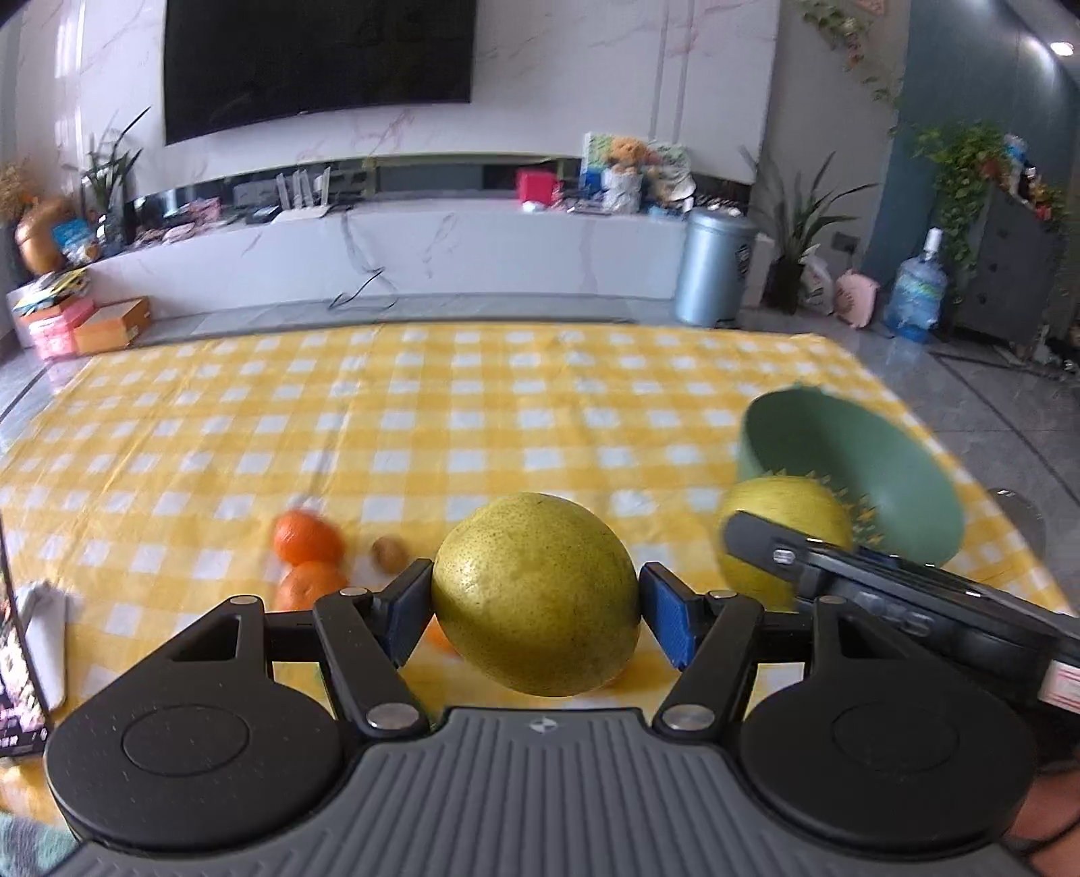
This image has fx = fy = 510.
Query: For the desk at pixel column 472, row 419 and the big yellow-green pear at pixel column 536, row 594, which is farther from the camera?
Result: The desk
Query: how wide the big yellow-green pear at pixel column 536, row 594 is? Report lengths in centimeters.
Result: 6 cm
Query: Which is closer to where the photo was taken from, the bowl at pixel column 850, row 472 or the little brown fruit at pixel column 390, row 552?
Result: The little brown fruit
